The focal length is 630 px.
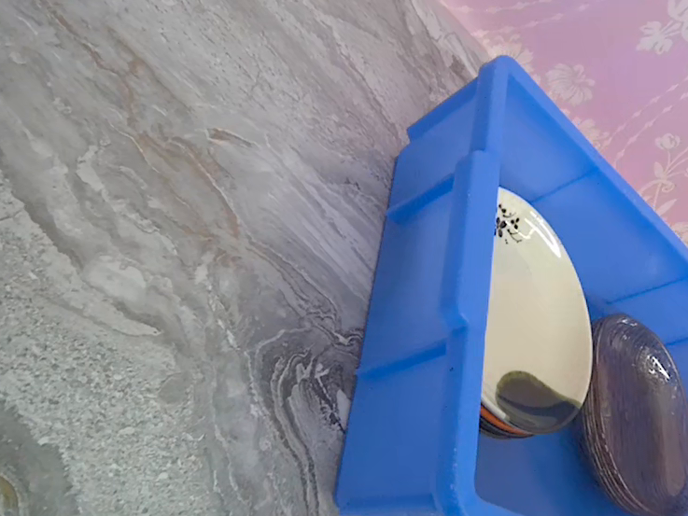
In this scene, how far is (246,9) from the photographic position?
14.68 inches

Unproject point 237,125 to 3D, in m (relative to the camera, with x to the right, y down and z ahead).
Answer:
(-0.052, -0.064, 0.344)

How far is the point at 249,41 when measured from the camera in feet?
1.202

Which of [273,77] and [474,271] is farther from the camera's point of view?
[273,77]

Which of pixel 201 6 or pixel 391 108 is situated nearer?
pixel 201 6

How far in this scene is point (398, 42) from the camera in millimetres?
454

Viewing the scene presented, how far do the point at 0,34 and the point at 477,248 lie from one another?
0.696 ft

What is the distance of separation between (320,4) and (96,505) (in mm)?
297

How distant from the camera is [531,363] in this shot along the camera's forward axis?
393mm

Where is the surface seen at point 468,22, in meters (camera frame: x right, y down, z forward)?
(0.112, -0.192, 0.546)

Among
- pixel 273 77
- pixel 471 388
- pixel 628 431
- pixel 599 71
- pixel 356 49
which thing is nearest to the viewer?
pixel 471 388

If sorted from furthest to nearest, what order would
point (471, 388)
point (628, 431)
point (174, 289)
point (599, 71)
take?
1. point (599, 71)
2. point (628, 431)
3. point (174, 289)
4. point (471, 388)

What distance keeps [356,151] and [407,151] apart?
3.3 cm

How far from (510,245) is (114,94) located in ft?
0.816

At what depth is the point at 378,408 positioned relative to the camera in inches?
12.07

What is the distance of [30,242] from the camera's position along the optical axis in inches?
10.51

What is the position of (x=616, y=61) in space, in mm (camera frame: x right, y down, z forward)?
(247, -166, 537)

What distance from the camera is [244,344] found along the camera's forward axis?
0.309m

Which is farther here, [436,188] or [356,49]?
[356,49]

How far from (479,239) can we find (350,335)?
100 mm

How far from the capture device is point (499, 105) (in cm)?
32.9

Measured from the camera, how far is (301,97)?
379 millimetres

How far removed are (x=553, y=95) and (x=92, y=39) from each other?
0.421 m
